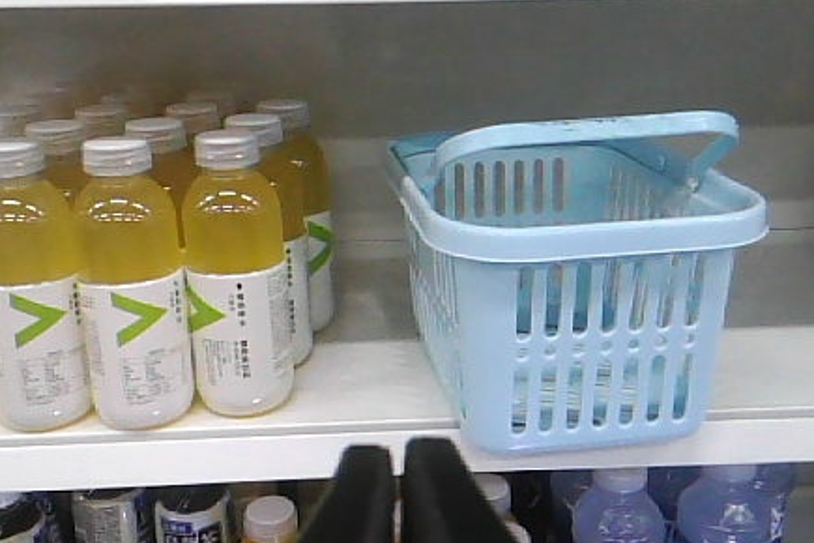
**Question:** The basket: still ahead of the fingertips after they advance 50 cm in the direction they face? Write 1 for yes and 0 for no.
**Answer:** 0

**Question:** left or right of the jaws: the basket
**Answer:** Right

